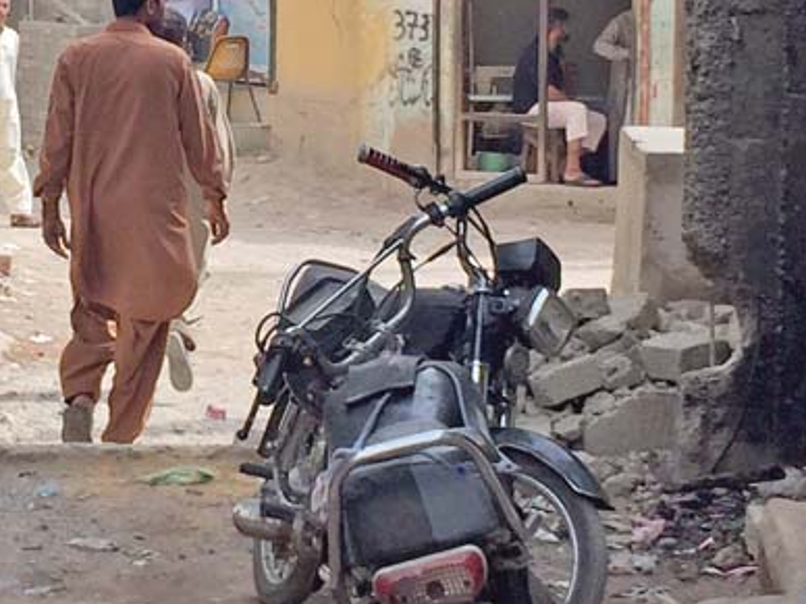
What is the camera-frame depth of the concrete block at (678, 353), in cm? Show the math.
Edge pixels: (639, 361), (731, 348)
Physical size parallel to the image plane ≈ 32.9 cm
Size in the image = √((731 − 639)² + (361 − 348)²) = 93 px
Focal length ≈ 2330 px
Distance from the camera = focal length × physical size ÷ size in the image = 2330 × 32.9 ÷ 93 = 824.3 cm
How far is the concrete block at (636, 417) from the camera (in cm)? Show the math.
Edge pixels: (582, 428), (680, 416)
Physical size parallel to the image plane ≈ 33.4 cm
Size in the image = √((680 − 582)² + (428 − 416)²) = 99 px
Distance from the camera = focal length × physical size ÷ size in the image = 2330 × 33.4 ÷ 99 = 786.1 cm
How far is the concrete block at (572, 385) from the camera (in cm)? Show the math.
Edge pixels: (531, 392), (605, 373)
Physical size parallel to the image plane ≈ 27.9 cm
Size in the image = √((605 − 531)² + (392 − 373)²) = 76 px
Distance from the camera = focal length × physical size ÷ size in the image = 2330 × 27.9 ÷ 76 = 855.4 cm
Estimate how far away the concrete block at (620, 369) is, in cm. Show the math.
Edge pixels: (602, 371), (643, 371)
Physical size parallel to the image plane ≈ 14.7 cm
Size in the image = 643 − 602 = 41 px
Distance from the camera = focal length × physical size ÷ size in the image = 2330 × 14.7 ÷ 41 = 835.4 cm
